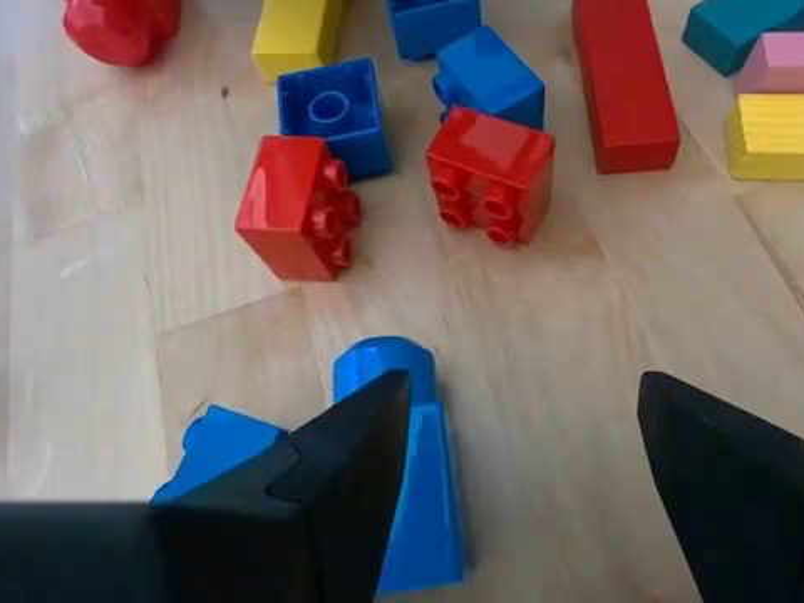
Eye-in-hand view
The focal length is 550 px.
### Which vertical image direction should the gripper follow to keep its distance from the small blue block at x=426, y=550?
Up.

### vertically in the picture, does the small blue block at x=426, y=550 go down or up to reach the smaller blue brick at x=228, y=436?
Up.

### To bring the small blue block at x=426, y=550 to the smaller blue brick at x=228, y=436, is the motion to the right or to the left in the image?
Left.

